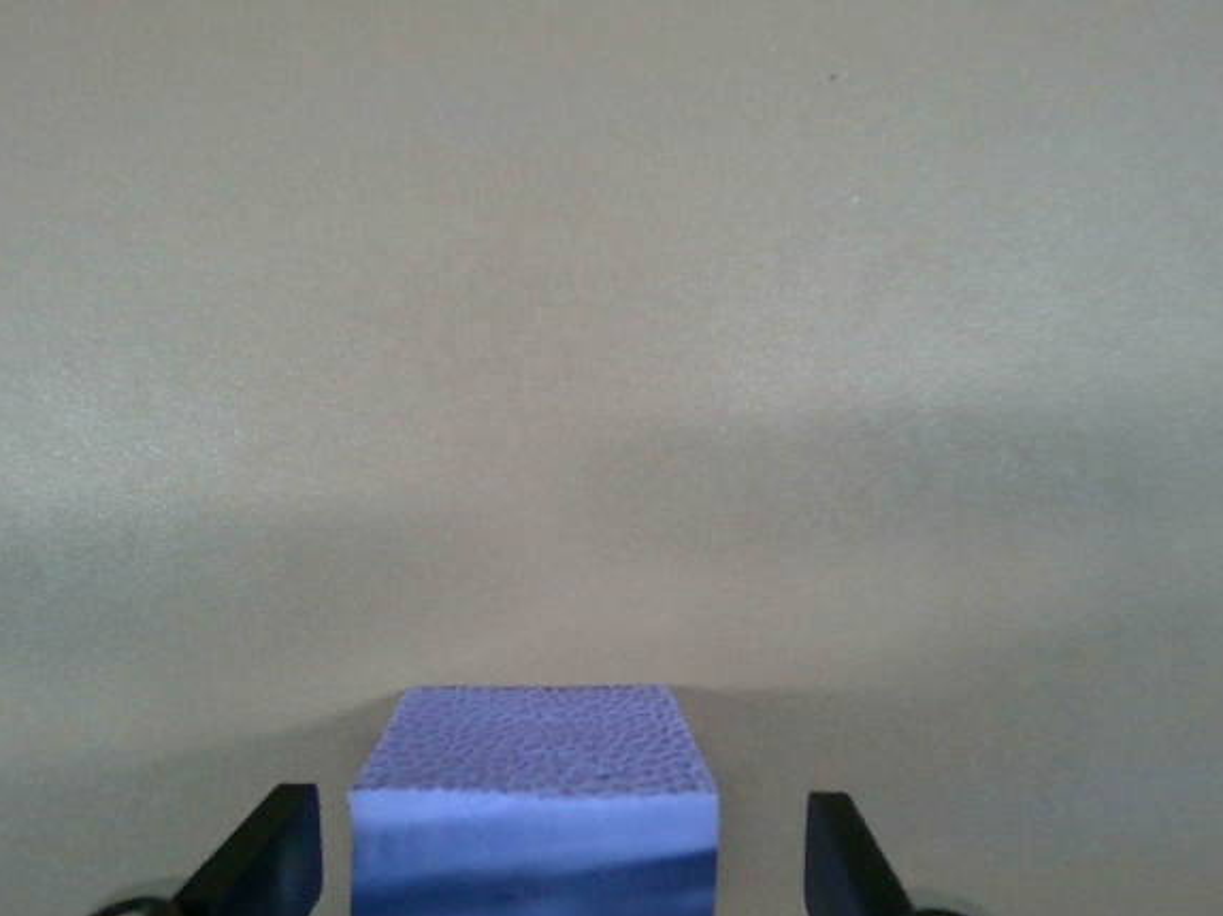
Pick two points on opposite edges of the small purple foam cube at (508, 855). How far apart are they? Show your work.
True size ≈ 5.6 cm
Edges: (352, 855), (716, 855)
Apparent size = 716 − 352 = 364 px
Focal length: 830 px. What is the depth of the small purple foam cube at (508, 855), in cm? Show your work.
Distance = focal length × true size ÷ apparent size = 830 × 5.6 ÷ 364 = 12.8 cm
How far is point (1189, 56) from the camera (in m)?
0.188
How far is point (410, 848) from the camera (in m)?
0.125
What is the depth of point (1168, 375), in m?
0.193
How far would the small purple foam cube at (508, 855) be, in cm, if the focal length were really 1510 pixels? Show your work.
Distance = focal length × true size ÷ apparent size = 1510 × 5.6 ÷ 364 = 23.2 cm
